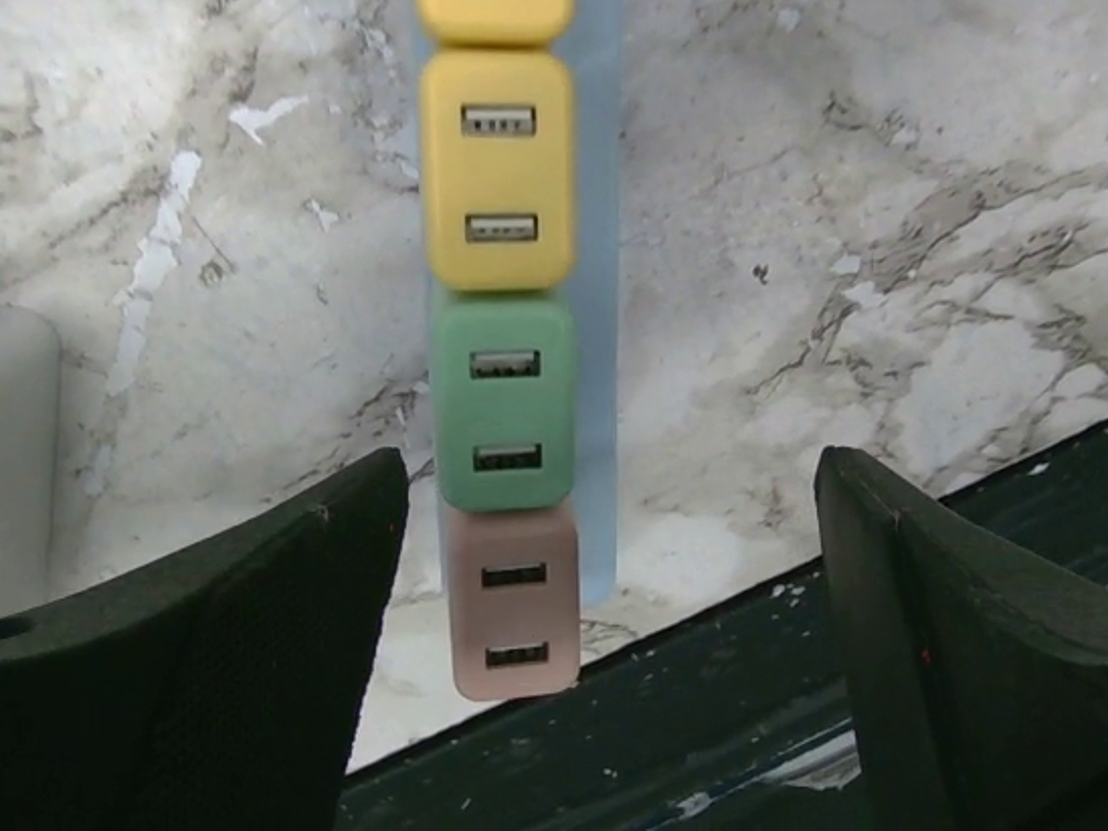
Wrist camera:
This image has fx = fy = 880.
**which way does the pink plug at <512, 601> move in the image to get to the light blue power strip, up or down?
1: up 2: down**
1: up

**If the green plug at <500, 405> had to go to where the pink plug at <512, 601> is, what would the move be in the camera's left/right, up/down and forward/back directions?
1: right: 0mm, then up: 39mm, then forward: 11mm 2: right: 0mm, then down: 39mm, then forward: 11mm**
2: right: 0mm, then down: 39mm, then forward: 11mm

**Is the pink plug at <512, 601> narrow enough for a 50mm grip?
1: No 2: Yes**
2: Yes

